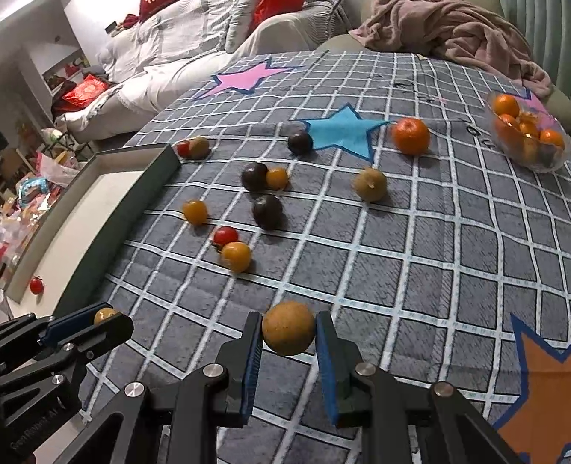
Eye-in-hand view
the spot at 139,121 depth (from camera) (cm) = 146.6
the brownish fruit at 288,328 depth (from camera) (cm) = 10.4
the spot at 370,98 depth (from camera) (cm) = 32.2
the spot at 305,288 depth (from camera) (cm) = 17.4
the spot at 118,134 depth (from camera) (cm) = 172.5
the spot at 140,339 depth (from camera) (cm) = 17.4
